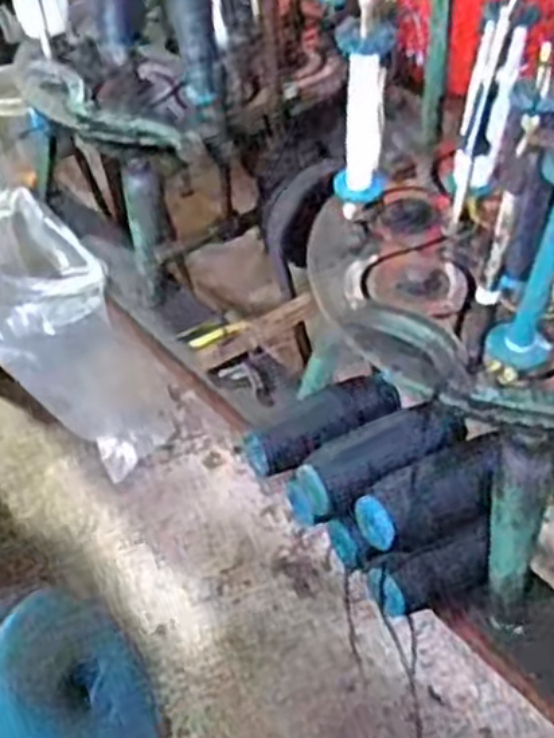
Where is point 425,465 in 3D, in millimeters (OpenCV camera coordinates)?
(123, 81, 795)

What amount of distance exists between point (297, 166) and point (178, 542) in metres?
0.93

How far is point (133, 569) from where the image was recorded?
1710 mm

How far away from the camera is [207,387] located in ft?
3.48

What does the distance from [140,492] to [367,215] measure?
1.09 meters

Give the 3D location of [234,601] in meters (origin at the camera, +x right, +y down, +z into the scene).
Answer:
(-0.075, 0.412, 1.666)

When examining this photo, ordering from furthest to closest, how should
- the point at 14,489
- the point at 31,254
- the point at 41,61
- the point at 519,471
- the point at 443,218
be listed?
1. the point at 14,489
2. the point at 31,254
3. the point at 41,61
4. the point at 443,218
5. the point at 519,471

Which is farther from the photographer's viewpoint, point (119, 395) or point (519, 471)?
point (119, 395)

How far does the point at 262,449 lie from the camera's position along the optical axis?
894 millimetres

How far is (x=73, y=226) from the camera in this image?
133.0 centimetres

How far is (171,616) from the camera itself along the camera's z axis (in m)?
1.63

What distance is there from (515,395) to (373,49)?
296mm

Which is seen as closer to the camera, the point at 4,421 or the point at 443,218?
the point at 443,218

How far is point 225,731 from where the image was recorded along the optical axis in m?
1.49

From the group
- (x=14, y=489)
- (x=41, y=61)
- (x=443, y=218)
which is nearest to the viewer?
(x=443, y=218)

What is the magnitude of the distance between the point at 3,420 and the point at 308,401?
1232 millimetres

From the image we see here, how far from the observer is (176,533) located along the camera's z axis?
5.883 ft

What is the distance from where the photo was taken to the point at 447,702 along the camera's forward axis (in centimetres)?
150.0

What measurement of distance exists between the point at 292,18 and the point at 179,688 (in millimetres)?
1032

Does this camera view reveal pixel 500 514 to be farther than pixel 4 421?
No

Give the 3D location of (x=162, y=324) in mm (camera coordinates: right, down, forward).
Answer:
(-138, -53, 1144)

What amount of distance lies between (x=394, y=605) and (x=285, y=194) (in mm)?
480

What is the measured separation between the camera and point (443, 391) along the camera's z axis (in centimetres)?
73.1
